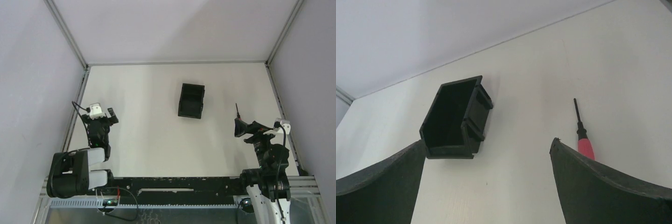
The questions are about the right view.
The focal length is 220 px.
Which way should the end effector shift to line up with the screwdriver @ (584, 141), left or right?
Right.

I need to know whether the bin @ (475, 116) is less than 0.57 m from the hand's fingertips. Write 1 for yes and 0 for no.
1

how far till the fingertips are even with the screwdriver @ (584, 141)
Approximately 0.11 m.

